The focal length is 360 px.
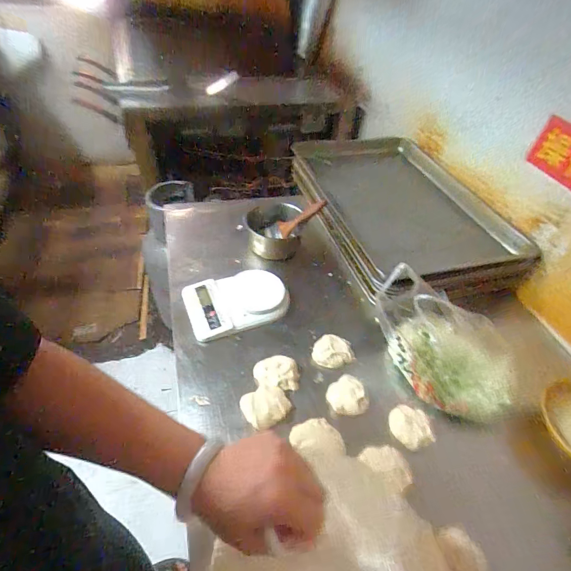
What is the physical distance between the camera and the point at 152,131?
126.2 centimetres

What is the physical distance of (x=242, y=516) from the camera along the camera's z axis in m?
0.255

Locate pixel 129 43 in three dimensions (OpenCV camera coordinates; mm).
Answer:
(-538, -837, 1231)

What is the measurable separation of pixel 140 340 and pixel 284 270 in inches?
39.85

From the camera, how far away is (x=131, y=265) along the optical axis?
5.186 ft

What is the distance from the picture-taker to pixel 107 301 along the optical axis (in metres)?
1.575

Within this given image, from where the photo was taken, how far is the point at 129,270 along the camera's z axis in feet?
5.186

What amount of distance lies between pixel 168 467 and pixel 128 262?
144.3 centimetres

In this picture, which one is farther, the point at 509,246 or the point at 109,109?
the point at 109,109

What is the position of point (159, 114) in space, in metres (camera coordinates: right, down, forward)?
(-0.410, -0.556, 1.153)

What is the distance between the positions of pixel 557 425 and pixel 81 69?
191.4 cm

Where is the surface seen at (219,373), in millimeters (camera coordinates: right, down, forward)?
(-121, 160, 650)

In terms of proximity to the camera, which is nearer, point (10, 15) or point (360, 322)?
point (360, 322)

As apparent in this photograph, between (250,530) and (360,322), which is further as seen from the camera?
(360,322)

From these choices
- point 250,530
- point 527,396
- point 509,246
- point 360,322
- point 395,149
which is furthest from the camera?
point 395,149

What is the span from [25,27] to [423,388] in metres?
1.804

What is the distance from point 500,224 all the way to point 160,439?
0.931 m

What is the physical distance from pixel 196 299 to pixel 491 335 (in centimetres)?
57.5

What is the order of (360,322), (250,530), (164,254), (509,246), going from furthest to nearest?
(164,254) → (509,246) → (360,322) → (250,530)

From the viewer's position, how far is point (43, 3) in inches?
47.68

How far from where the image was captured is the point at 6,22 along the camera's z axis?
1.376 m

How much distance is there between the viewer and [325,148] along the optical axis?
3.537ft

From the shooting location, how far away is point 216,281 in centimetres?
76.0
